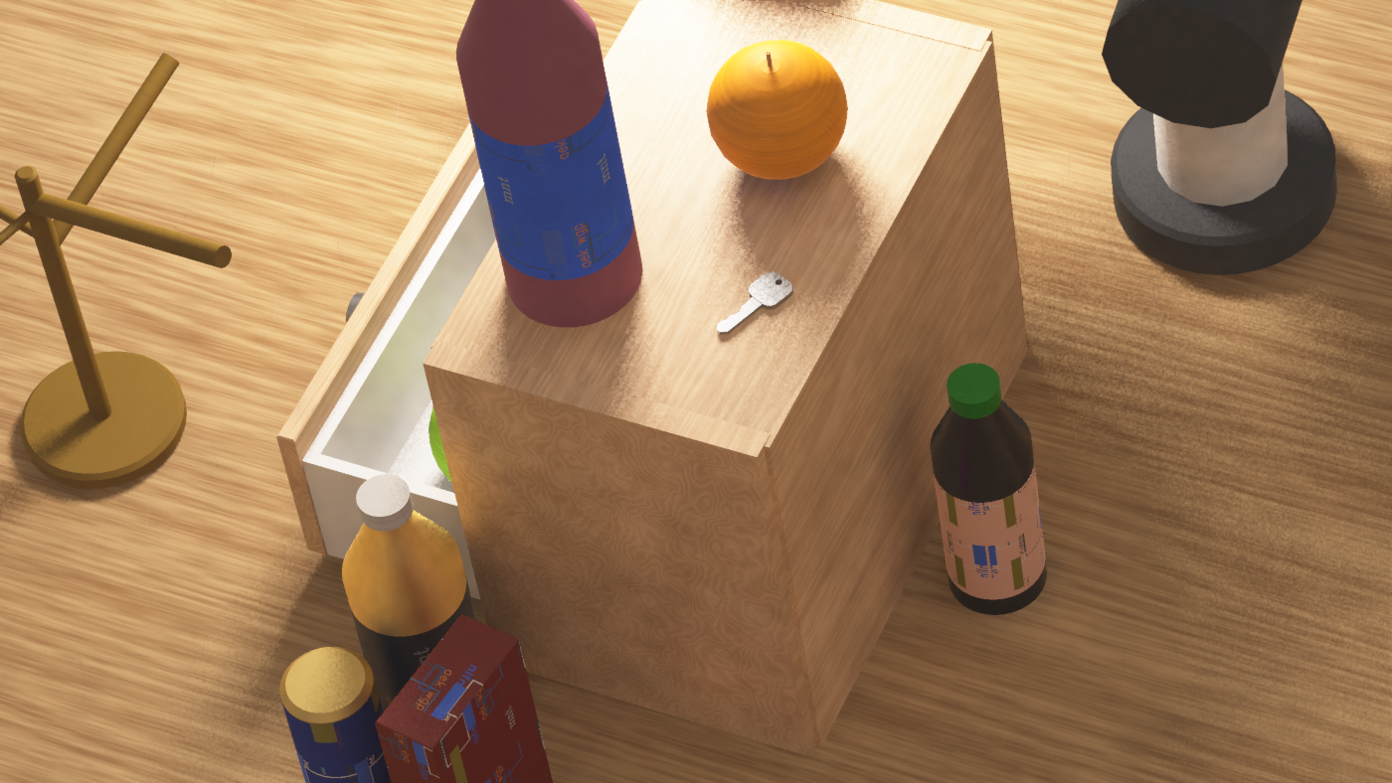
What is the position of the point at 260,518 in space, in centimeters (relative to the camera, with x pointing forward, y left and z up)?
(337.1, 26.3, -7.6)

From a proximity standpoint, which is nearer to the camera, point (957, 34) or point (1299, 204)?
point (957, 34)

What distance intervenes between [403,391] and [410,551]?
25.1cm

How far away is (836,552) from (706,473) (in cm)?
14.7

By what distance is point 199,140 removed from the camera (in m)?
3.58

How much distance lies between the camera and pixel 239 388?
3.44 m

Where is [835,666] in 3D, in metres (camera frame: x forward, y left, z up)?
(3.200, -0.080, -0.157)

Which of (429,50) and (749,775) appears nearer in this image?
(749,775)

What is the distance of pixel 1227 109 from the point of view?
10.809 feet

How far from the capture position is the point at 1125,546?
10.761 ft

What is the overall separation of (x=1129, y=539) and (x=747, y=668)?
0.863 feet

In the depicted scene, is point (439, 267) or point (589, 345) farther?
point (439, 267)

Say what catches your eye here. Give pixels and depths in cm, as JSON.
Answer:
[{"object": "bottle", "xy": [987, 497], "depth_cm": 317.4}]

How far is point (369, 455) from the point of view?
332.4cm

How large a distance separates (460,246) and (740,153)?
0.33 m

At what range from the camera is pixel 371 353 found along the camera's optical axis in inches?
130.02

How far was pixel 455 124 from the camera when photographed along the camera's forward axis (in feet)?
11.67

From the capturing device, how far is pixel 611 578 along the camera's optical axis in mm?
3155
